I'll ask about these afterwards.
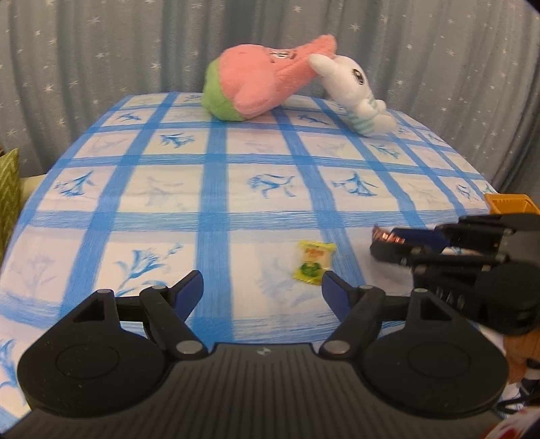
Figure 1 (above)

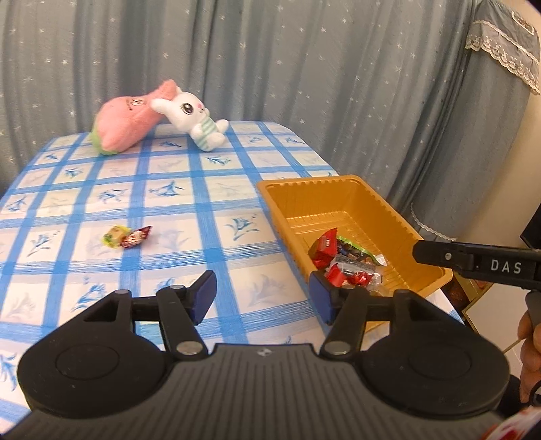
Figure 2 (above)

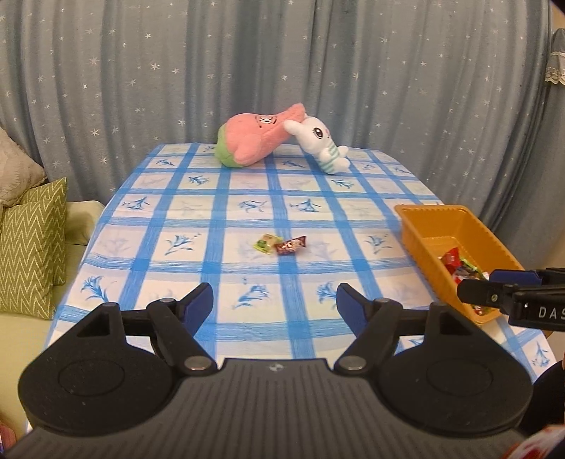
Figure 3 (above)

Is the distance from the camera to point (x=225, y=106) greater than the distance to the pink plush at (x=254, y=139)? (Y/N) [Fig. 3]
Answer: Y
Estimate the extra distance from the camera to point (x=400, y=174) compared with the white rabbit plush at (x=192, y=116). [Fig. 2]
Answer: Approximately 751 millimetres
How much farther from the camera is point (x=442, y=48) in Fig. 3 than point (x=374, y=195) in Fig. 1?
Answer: 357 millimetres
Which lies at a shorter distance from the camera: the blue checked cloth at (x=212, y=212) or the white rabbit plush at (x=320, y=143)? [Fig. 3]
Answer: The blue checked cloth
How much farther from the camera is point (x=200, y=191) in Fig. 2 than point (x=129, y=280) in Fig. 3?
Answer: 117 millimetres
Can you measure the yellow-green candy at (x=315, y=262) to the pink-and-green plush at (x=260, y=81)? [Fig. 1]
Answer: Approximately 265 millimetres
